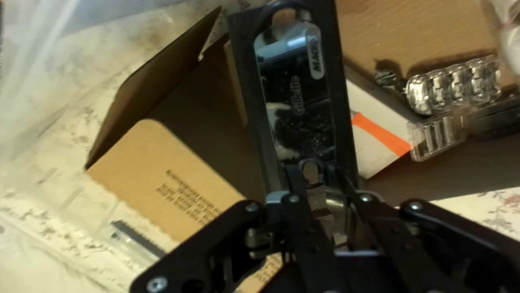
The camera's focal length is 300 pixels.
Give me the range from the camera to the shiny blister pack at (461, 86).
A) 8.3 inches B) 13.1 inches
B) 13.1 inches

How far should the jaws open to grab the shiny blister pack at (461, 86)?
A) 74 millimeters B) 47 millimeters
B) 47 millimeters

